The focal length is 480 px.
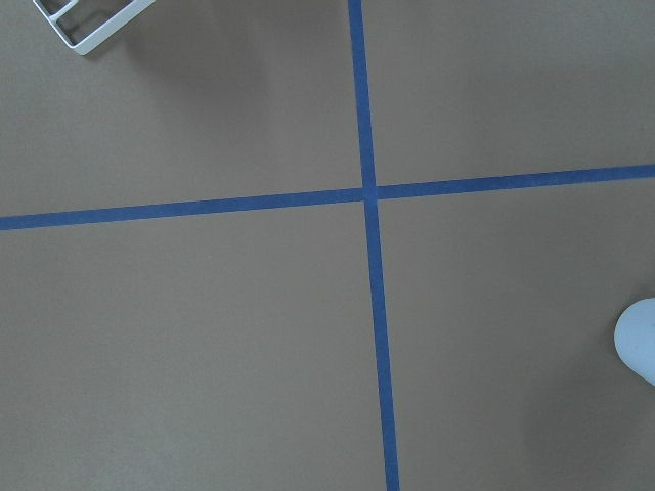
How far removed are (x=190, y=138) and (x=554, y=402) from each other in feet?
1.106

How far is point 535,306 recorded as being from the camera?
14.02 inches

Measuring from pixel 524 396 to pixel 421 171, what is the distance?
18.7 centimetres

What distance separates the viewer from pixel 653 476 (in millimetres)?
359

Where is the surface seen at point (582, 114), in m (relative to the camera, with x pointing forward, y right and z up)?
(0.350, 0.188, 0.099)

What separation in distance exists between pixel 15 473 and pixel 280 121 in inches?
13.33

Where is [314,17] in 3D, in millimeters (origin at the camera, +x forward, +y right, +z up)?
(350, -10, 170)

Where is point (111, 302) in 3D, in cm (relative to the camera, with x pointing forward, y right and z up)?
(35.9, -16.4, -4.1)

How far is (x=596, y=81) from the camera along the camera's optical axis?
0.349 metres

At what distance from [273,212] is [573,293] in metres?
0.232

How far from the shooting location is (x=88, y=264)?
0.358m

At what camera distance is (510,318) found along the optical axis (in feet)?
1.170

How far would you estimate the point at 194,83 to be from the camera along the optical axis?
35.3cm

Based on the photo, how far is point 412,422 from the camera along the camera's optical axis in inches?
14.18

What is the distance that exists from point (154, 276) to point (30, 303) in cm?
9.7

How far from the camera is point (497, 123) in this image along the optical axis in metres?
0.351

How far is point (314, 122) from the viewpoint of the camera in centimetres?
35.3

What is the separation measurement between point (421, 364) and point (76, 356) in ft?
0.857
